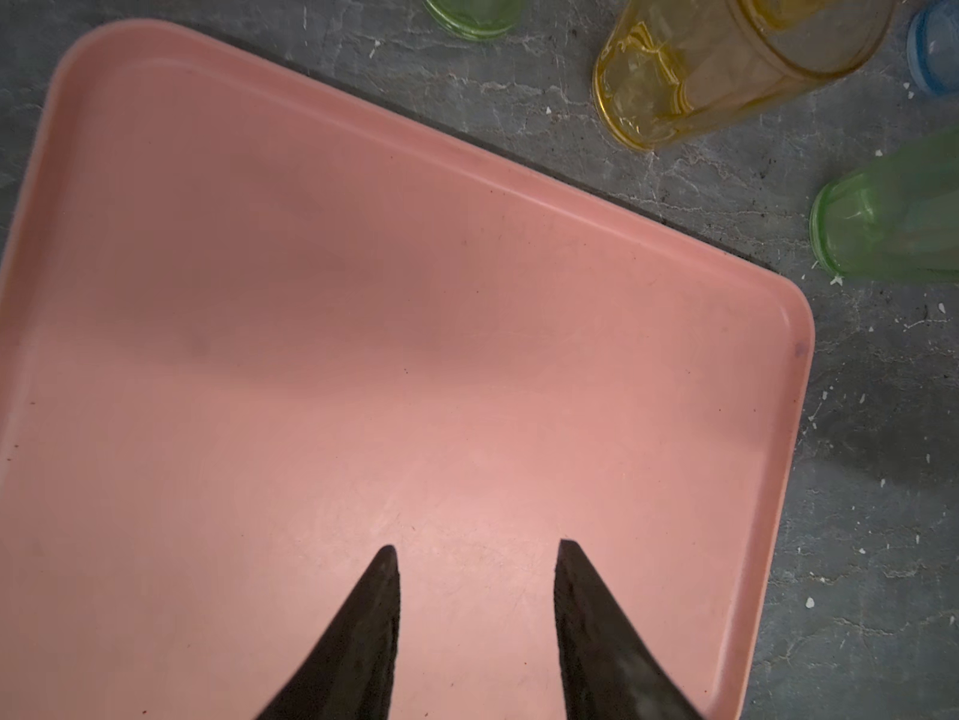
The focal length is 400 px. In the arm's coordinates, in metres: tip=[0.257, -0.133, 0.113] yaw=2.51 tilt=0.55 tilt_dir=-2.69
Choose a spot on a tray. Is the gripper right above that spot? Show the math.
Tray: pixel (340, 312)
Going straight down, the gripper lands at: (416, 459)
Gap right in the image ≈ -0.034 m
Gap up in the image ≈ 0.065 m
Image right, in the arm's axes = (cos(yaw), sin(yaw)) = (cos(2.51), sin(2.51)) = (-0.807, 0.590)
Image up, in the arm's axes = (-sin(yaw), cos(yaw)) = (-0.590, -0.807)
Move = gap right * image right + gap up * image up = -0.034 * (-0.807, 0.590) + 0.065 * (-0.590, -0.807) = (-0.011, -0.073) m
Target = tip + move = (0.257, -0.133) + (-0.011, -0.073) = (0.246, -0.206) m
Distance to move = sqrt((-0.011)^2 + (-0.073)^2) = 0.074 m
Lined up (within 0.02 m)? 0.074 >= 0.02, so no
